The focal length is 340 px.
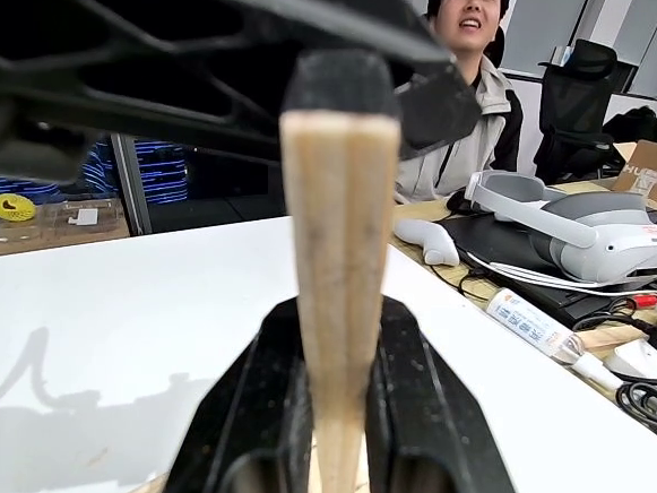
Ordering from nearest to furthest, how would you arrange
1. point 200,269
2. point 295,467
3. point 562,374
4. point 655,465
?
point 295,467 < point 655,465 < point 562,374 < point 200,269

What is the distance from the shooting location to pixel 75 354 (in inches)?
11.53

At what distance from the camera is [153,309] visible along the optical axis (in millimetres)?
351

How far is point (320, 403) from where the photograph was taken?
0.223 ft

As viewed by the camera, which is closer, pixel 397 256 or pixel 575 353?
pixel 575 353

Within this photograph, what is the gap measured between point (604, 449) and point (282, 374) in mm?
333

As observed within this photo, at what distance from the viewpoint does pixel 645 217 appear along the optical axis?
1.394 feet

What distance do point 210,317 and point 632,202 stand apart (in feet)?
1.727

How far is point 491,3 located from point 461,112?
92.8cm

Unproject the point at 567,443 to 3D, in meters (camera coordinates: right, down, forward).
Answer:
(0.193, 0.159, 0.259)

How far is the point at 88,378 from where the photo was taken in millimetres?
273

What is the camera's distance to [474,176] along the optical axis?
58.4cm

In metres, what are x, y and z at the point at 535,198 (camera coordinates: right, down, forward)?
(0.378, -0.087, 0.626)

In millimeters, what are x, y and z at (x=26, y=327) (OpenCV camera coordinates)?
(-273, 74, 314)

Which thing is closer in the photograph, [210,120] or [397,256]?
[210,120]

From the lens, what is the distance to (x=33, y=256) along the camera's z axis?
410 millimetres

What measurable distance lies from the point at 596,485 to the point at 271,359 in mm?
307

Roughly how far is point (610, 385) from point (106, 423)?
43.3 cm

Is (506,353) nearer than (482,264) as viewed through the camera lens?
Yes

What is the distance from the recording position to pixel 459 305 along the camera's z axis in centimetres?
40.7

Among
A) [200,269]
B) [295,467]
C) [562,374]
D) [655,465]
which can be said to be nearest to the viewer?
[295,467]

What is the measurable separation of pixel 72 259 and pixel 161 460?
0.297 m

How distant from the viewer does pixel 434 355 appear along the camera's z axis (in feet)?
0.214
